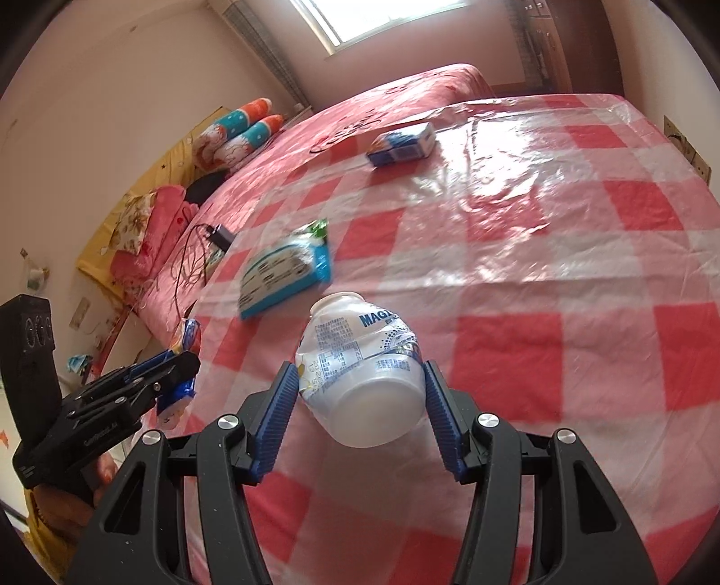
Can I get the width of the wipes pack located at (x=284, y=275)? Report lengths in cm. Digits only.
4.8
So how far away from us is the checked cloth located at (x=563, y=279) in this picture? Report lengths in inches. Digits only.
4.8
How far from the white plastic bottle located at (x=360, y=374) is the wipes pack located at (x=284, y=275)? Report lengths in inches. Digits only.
5.7
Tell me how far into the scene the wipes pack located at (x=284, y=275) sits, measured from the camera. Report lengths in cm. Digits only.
22.1
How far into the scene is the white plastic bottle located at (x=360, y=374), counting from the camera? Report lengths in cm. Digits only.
9.9
